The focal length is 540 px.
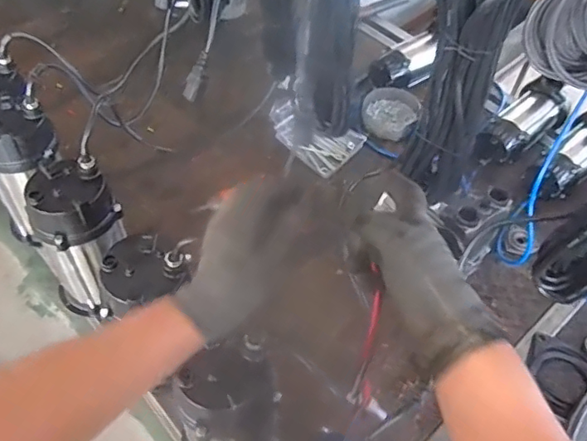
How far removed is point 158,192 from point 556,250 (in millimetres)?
784

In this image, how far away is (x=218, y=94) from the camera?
134.4cm

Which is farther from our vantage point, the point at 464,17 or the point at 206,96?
the point at 206,96

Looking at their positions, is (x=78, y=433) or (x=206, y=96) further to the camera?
(x=206, y=96)

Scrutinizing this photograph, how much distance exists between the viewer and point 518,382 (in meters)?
0.365

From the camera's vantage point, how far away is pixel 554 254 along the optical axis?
0.570 m

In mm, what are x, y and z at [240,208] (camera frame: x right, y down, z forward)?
(-49, -11, 500)

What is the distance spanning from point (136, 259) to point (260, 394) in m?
0.241

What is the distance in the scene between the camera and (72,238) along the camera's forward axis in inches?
30.63

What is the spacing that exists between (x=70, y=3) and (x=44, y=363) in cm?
134.5

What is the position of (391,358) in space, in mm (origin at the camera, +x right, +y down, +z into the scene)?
(167, 235, 918)

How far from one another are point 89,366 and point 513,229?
2.814 feet

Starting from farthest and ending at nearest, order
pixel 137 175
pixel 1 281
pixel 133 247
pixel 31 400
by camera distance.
pixel 1 281 → pixel 137 175 → pixel 133 247 → pixel 31 400

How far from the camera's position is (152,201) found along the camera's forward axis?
110.7cm

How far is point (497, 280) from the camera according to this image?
1.066 m

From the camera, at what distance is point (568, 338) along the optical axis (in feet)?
3.127

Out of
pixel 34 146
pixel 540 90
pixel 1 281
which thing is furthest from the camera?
pixel 1 281

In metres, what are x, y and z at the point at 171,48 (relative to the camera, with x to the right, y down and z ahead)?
(-0.291, -0.410, 1.283)

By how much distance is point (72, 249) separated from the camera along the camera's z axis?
31.26 inches

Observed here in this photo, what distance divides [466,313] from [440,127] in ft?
0.879

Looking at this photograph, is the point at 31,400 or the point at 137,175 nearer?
the point at 31,400

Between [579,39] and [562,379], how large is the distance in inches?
25.43

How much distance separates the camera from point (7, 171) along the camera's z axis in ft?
2.875
